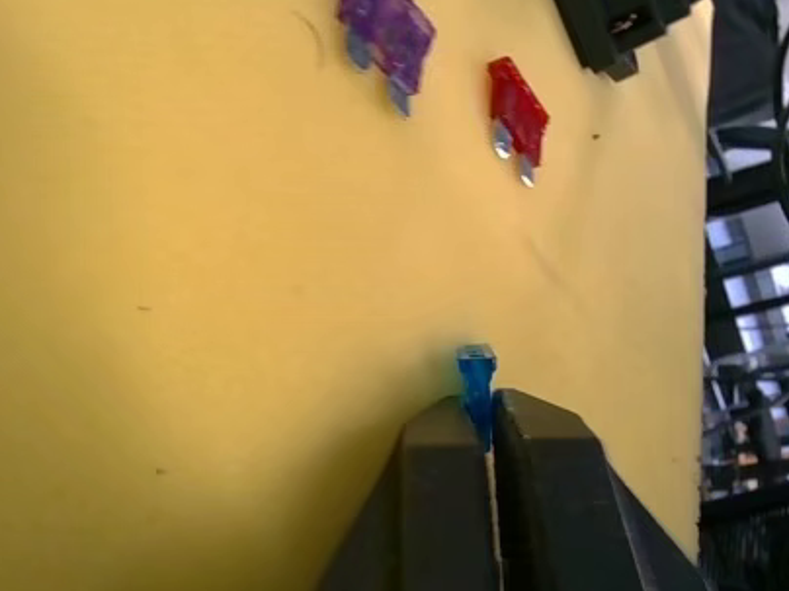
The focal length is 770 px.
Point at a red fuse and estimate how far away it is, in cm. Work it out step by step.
Pixel: (516, 116)
Edge pixels: (517, 66), (522, 179)
Size in the image = sqrt((522 - 517)^2 + (179 - 66)^2) = 113 px
Actual size: about 2.1 cm
Distance = focal length * actual size / size in the image = 770 * 2.1 / 113 = 14.3 cm
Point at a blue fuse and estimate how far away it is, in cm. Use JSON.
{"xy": [477, 361], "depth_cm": 9.9}
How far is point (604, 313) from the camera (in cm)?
16.5
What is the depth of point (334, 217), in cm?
9.2
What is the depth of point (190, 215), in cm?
7.4
